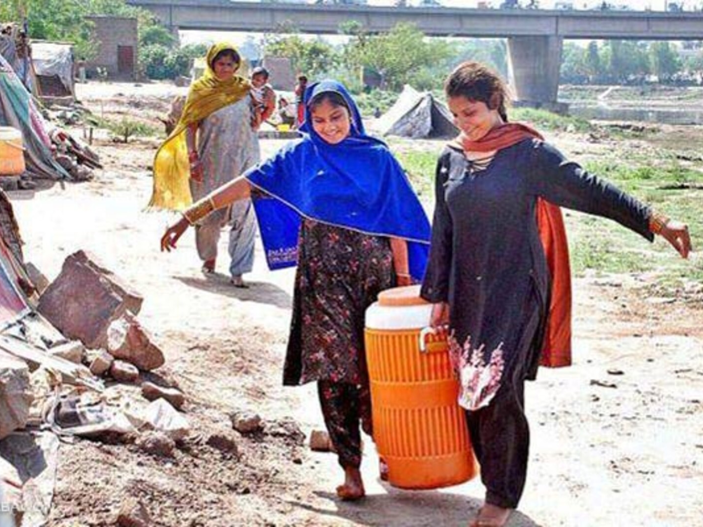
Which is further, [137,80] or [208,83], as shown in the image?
[137,80]

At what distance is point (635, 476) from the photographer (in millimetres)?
5036

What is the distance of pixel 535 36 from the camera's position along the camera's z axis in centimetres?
6545

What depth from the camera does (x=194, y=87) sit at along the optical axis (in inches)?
319

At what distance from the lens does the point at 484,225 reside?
390 centimetres

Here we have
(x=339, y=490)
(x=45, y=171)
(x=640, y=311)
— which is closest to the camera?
(x=339, y=490)

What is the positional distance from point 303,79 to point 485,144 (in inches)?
588

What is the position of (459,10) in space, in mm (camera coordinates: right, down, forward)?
(5728, -13392, 63762)

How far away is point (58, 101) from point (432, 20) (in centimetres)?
4332

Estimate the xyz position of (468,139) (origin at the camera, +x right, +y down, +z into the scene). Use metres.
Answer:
(0.38, -0.41, 3.96)

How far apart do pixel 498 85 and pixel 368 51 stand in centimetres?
5958

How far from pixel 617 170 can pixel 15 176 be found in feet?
42.6

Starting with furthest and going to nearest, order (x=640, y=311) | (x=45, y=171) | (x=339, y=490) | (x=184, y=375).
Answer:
(x=45, y=171), (x=640, y=311), (x=184, y=375), (x=339, y=490)

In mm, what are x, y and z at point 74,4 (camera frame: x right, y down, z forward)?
(-9741, -9132, 42306)

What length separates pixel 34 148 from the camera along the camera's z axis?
13.3 meters

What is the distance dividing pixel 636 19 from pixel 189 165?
6224 cm

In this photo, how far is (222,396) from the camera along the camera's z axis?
5.77 m

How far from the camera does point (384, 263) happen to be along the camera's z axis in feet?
14.6

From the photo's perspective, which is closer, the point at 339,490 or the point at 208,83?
the point at 339,490

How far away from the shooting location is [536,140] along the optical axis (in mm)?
3891

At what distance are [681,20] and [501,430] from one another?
2695 inches

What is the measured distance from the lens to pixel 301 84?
60.8 feet

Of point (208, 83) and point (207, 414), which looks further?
point (208, 83)
